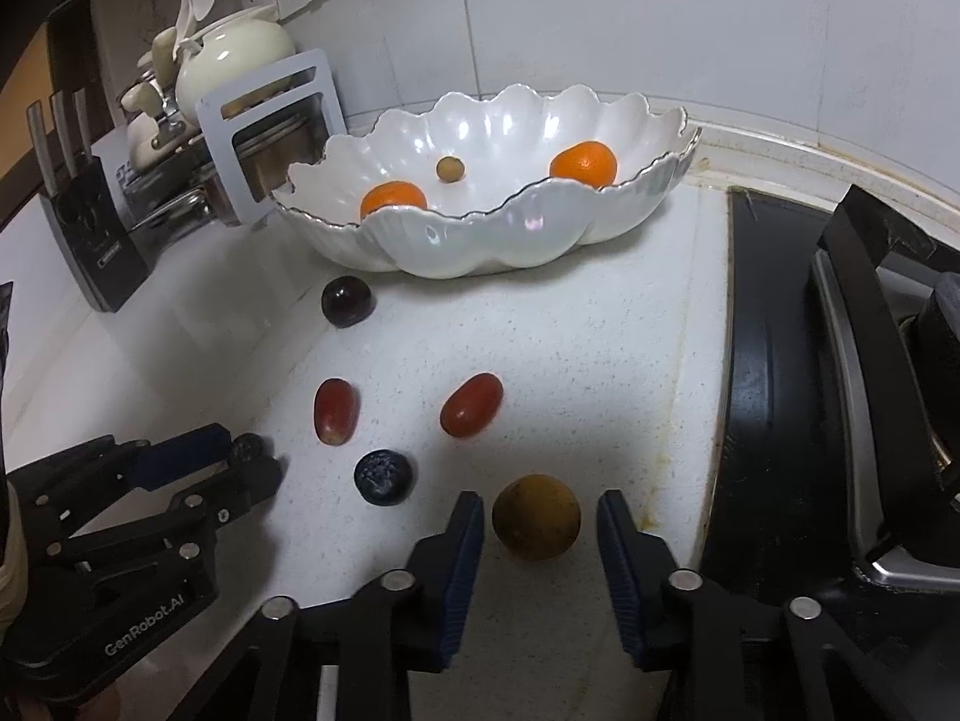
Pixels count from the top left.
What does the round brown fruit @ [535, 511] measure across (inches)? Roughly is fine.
1 inch.
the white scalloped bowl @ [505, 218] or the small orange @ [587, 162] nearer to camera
The white scalloped bowl.
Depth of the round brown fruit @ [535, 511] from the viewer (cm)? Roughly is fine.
11 centimetres.
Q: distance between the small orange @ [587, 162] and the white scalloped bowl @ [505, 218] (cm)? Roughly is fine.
12 centimetres.
